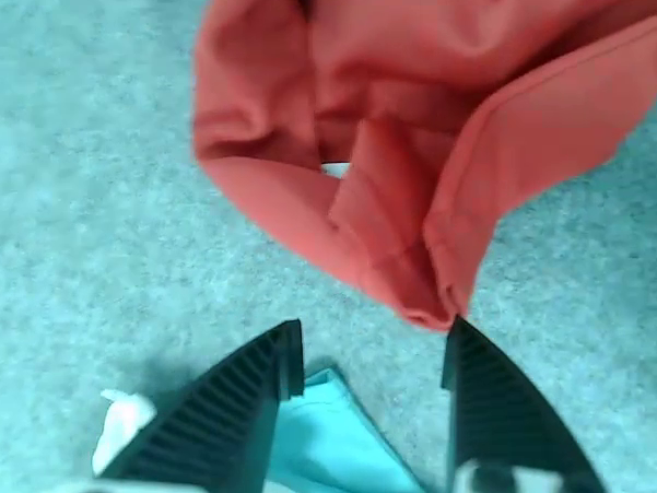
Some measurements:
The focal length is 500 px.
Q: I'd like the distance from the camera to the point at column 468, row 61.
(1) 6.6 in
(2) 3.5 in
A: (1) 6.6 in
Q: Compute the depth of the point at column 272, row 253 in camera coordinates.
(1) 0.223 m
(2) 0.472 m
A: (1) 0.223 m
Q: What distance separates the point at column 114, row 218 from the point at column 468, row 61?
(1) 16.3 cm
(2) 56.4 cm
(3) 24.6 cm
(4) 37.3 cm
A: (1) 16.3 cm
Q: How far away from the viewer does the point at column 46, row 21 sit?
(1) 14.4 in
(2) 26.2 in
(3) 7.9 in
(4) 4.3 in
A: (3) 7.9 in
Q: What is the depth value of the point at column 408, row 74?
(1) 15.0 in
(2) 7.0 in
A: (2) 7.0 in
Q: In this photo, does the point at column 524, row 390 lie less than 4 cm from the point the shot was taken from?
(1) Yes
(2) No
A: (2) No
